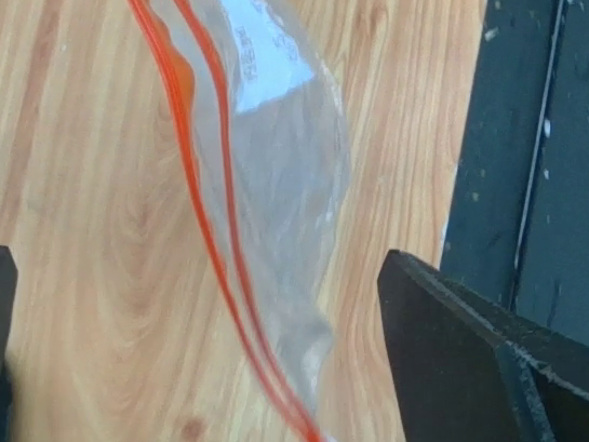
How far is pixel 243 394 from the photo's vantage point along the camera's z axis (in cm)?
40.1

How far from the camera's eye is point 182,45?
16.9 cm

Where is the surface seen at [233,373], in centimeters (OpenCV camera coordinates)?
(-3.6, 8.6, 40.3)

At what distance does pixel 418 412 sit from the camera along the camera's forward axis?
5.14 inches

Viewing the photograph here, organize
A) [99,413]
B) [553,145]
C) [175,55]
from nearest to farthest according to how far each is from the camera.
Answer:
[175,55] → [553,145] → [99,413]

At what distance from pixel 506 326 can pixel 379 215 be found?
0.289 meters

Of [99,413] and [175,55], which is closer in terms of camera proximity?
[175,55]

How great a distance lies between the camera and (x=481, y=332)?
10.5 centimetres

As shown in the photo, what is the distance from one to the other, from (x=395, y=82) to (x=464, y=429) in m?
0.314

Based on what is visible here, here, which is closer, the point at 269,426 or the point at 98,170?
the point at 269,426

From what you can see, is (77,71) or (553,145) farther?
(77,71)

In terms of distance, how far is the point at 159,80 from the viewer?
42.4 centimetres

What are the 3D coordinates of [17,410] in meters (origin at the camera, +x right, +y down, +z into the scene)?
(-0.171, 0.117, 0.421)

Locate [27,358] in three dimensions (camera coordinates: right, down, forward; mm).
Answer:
(-166, 85, 423)

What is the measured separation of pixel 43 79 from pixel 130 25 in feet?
0.220

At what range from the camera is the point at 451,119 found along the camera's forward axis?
396mm

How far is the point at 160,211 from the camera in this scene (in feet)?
1.367

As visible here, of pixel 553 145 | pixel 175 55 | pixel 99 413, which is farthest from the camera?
pixel 99 413

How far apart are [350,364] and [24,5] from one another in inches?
12.14

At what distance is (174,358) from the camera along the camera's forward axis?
409mm

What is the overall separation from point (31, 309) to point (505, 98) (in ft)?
0.997

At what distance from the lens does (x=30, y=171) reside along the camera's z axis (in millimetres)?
432

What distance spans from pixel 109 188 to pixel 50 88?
3.15 inches
